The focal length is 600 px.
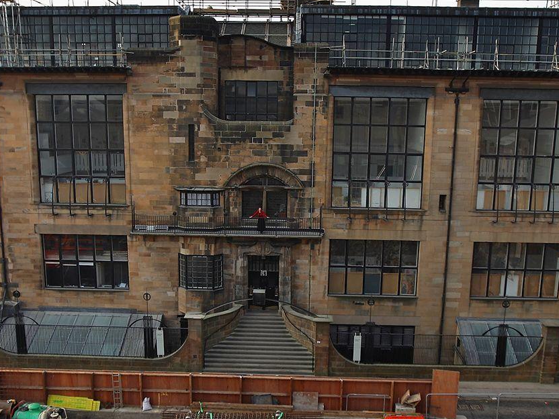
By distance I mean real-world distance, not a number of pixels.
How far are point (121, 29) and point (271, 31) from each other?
9019 mm

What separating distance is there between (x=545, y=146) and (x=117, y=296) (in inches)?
881

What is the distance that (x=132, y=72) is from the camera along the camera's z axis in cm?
2945

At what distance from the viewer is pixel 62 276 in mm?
30995

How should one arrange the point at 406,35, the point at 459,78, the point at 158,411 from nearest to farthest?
the point at 158,411 < the point at 459,78 < the point at 406,35

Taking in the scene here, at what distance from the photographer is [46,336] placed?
29438 millimetres

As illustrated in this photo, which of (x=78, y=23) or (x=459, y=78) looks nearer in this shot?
(x=459, y=78)

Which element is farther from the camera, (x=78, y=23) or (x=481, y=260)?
(x=78, y=23)

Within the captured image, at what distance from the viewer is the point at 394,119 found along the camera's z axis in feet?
96.3

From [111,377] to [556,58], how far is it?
85.2ft

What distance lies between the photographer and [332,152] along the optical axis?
29.5 m

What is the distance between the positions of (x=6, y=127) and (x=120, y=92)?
5.97 meters

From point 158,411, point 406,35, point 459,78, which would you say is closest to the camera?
point 158,411

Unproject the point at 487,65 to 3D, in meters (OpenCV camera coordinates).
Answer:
(11.65, -7.99, 34.32)

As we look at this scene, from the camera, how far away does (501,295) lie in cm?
2991

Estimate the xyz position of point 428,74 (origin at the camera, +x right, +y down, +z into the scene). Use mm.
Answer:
(6937, -6238, 28543)

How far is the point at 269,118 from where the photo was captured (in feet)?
98.9

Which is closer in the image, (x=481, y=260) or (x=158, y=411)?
(x=158, y=411)

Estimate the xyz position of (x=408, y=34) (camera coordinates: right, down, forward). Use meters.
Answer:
(7.36, -9.85, 35.00)

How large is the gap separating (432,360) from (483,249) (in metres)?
6.11

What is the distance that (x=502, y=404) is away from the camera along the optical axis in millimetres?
23654

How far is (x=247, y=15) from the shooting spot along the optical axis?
3877 cm

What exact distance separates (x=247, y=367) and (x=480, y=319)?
39.1 feet
